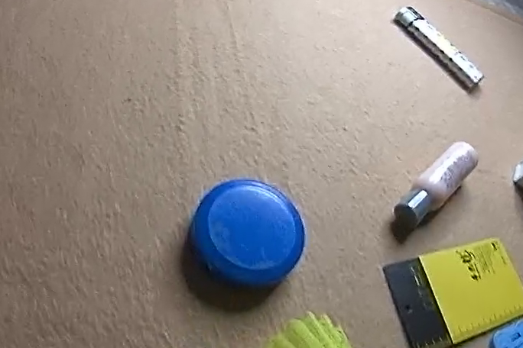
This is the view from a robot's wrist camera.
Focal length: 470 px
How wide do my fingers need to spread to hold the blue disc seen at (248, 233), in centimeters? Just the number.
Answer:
4.9
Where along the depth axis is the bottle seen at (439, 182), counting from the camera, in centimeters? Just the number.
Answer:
24.5
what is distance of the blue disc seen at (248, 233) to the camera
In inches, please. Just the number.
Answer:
7.8
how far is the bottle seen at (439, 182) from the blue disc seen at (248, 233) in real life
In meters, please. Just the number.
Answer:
0.113
